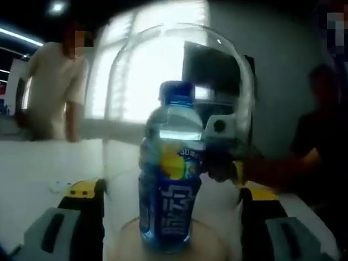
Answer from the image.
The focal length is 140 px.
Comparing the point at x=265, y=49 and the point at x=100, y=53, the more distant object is the point at x=100, y=53.
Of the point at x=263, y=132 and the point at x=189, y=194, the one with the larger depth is the point at x=263, y=132.
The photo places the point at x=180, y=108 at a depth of 12.7 centimetres.
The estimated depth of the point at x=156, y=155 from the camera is 12.2 centimetres.
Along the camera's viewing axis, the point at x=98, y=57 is 191.5 centimetres out.
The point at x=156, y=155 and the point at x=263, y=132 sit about 122.9 centimetres from each other.
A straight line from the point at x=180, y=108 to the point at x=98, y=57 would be 253.8 centimetres long.
